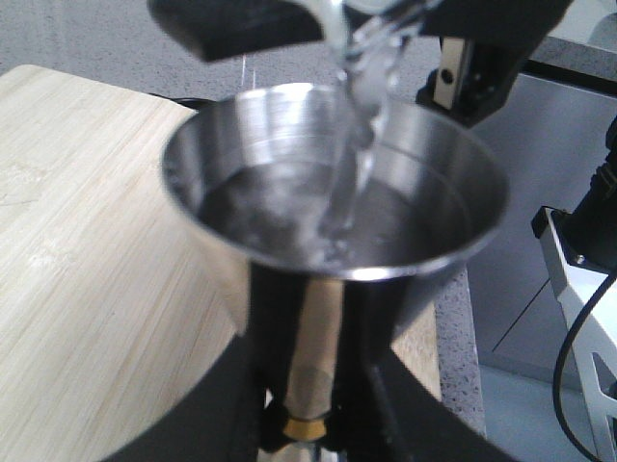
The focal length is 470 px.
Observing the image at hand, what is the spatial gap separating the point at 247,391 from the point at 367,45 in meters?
0.061

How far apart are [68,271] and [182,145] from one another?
15.8 cm

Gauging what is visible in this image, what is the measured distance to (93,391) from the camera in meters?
0.167

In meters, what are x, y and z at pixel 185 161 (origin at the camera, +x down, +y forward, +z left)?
(-0.008, 0.072, 0.019)

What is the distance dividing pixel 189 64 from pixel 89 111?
135mm

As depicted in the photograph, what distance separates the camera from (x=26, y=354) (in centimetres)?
17.2

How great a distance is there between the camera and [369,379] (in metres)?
0.081

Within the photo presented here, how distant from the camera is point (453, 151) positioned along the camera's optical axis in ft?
0.283

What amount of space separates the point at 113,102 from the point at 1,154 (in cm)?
7.8

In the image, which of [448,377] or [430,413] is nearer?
[430,413]

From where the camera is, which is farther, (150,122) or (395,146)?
(150,122)

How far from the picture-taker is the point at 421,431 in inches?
2.69

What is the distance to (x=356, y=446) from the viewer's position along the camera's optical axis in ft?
0.213

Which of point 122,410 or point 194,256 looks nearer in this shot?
point 122,410

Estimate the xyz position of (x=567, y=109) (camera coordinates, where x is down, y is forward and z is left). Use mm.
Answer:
(-159, 743, -400)

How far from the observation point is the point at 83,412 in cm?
16.1

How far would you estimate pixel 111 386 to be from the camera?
0.170m
